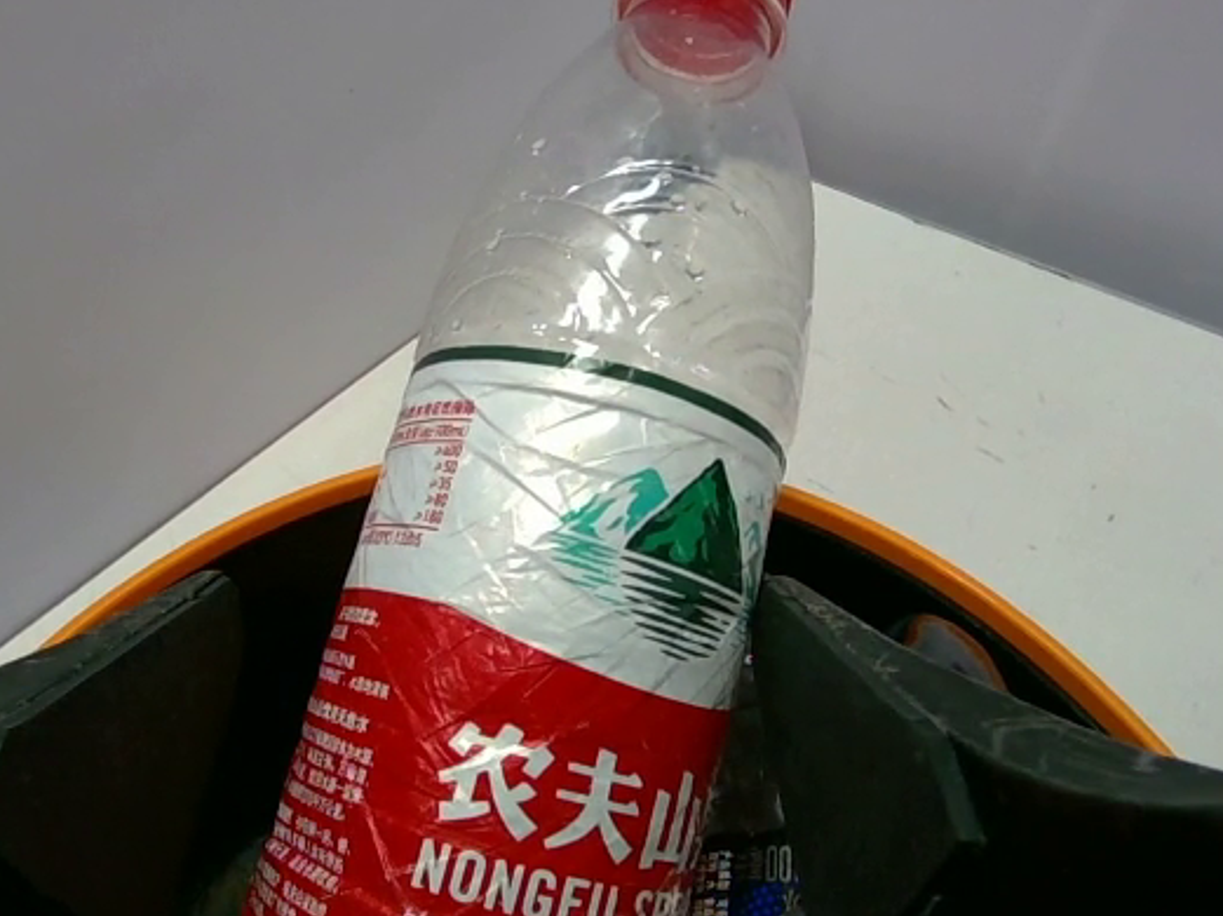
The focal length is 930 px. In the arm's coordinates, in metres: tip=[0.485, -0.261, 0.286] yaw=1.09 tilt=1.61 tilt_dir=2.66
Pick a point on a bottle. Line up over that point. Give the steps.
Bottle: pixel (477, 865)
Going straight down, the gripper lands at: (491, 596)
Offset right in the image ~ -0.001 m
Offset up in the image ~ -0.047 m
Image right, in the arm's axes = (cos(yaw), sin(yaw)) = (cos(1.09), sin(1.09)) = (0.462, 0.887)
Image up, in the arm's axes = (-sin(yaw), cos(yaw)) = (-0.887, 0.462)
Move = offset right * image right + offset up * image up = -0.001 * (0.462, 0.887) + (-0.047) * (-0.887, 0.462) = (0.041, -0.023) m
Target = tip + move = (0.485, -0.261) + (0.041, -0.023) = (0.526, -0.284) m
Length of the move = sqrt(0.041**2 + (-0.023)**2) = 0.047 m
Lined up to begin with (within 0.02 m)? 0.047 >= 0.02, so no
